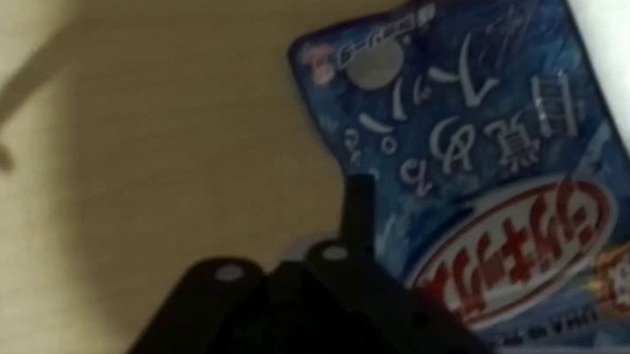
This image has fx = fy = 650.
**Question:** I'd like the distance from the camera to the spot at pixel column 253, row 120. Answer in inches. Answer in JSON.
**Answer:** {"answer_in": 8.1}

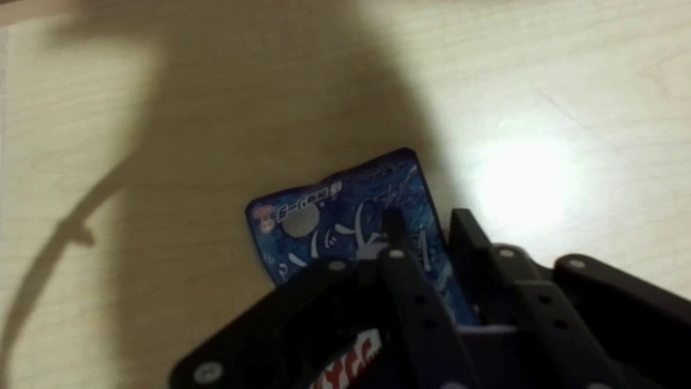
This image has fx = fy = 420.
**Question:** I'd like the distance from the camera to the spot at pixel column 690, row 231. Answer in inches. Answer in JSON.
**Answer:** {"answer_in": 7.0}

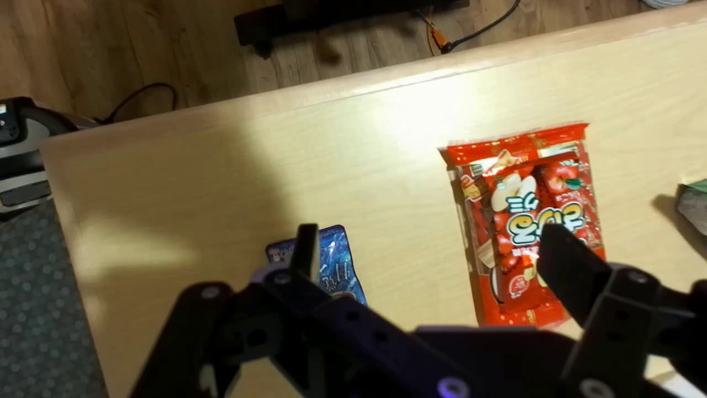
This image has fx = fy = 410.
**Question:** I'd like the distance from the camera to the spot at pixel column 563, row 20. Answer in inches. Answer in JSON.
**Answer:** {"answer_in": 48.5}

